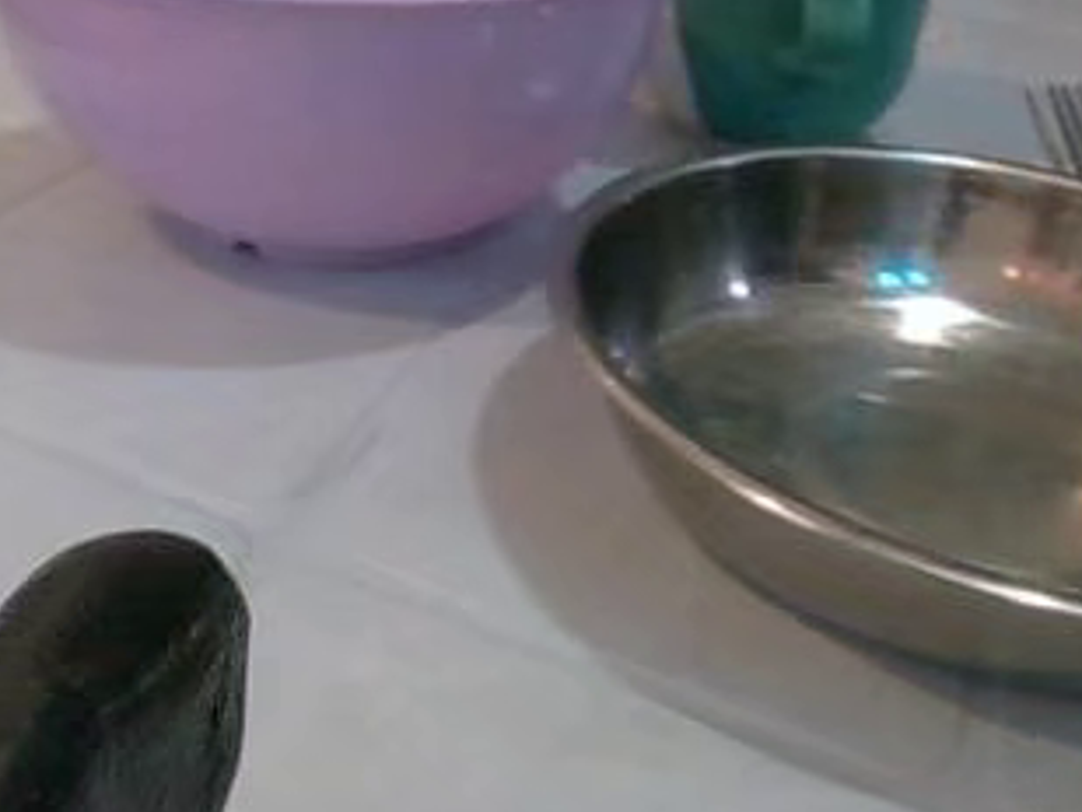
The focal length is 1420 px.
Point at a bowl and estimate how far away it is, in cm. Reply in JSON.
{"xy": [344, 54], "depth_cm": 23.8}
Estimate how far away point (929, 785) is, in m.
0.19
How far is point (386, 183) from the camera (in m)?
0.26
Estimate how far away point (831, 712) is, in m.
0.20
